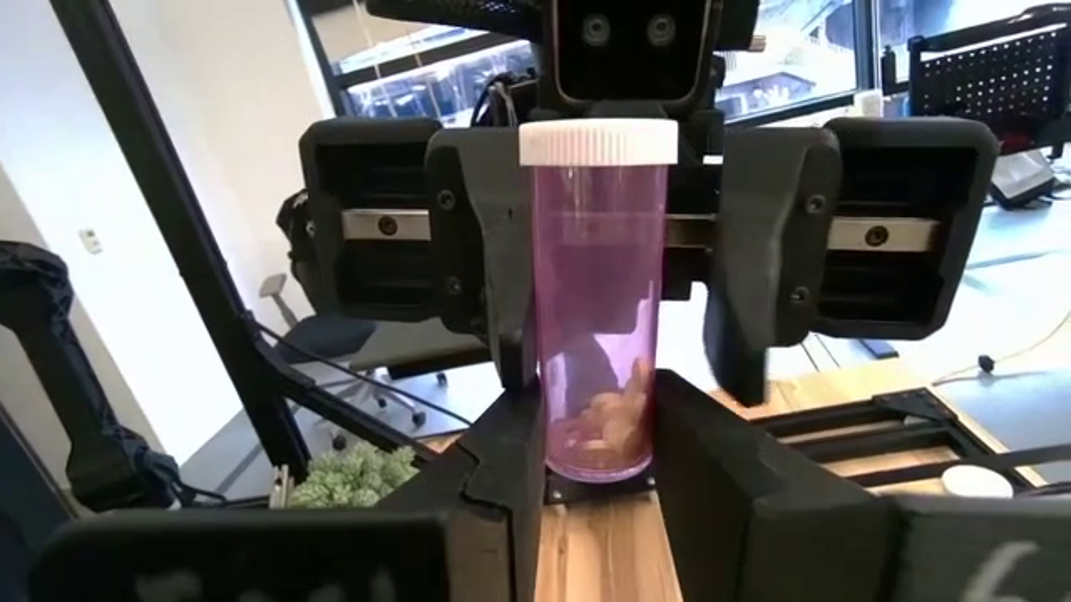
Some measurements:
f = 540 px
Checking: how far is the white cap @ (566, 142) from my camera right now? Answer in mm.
That's 83 millimetres.
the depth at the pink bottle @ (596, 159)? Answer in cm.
I'd estimate 8.2 centimetres.
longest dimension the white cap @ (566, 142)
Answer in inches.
I'd say 1.0 inches.
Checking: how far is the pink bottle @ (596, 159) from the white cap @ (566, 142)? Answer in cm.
roughly 0.5 centimetres
